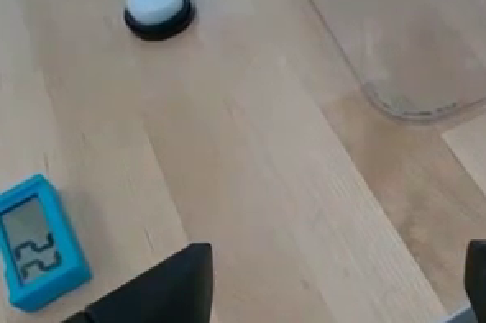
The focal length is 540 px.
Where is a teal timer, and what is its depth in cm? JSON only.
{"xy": [45, 263], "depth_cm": 25.6}
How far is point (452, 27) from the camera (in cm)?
22.9
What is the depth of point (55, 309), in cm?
25.6
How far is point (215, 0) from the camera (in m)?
0.353
